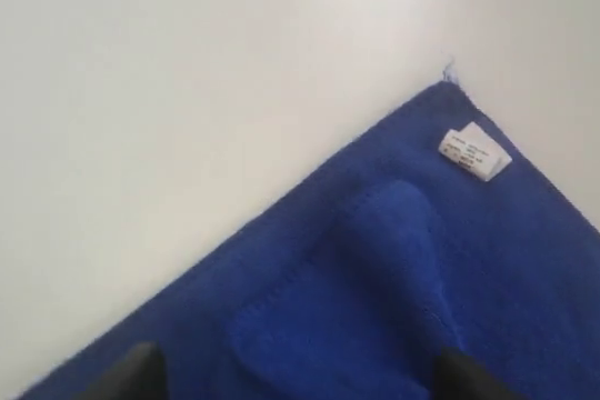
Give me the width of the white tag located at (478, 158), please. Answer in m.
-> 0.014 meters.
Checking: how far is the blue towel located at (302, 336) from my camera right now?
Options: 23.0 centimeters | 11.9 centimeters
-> 23.0 centimeters
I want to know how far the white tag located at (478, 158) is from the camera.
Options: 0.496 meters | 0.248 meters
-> 0.248 meters
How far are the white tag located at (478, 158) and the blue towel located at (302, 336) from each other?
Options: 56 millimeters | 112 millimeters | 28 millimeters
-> 112 millimeters
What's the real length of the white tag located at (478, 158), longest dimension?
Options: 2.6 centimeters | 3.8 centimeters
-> 2.6 centimeters
